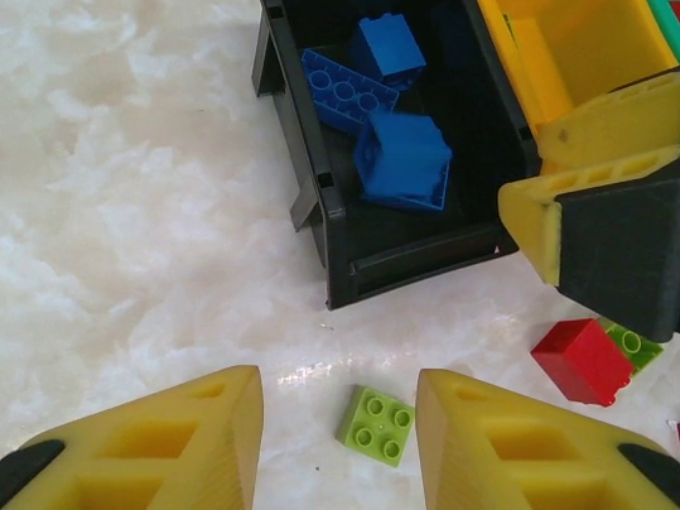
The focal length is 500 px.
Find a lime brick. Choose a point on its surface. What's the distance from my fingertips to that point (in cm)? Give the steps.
Where the fingertips would meet: at (340, 392), depth ≈ 9.4 cm
Lime brick: at (379, 424), depth ≈ 25.9 cm
Ahead = object depth - fingertip depth = 25.9 - 9.4 = 16.5 cm
Right of the fingertips ≈ 2.2 cm
Down from the fingertips ≈ 7.8 cm
Straight-line distance = √(ahead² + right² + down²) = √(16.5² + 2.2² + 7.8²) = 18.4 cm
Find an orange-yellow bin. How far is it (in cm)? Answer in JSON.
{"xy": [573, 19], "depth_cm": 35.1}
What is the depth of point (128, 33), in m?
0.308
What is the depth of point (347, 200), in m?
0.309
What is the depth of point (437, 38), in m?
0.304
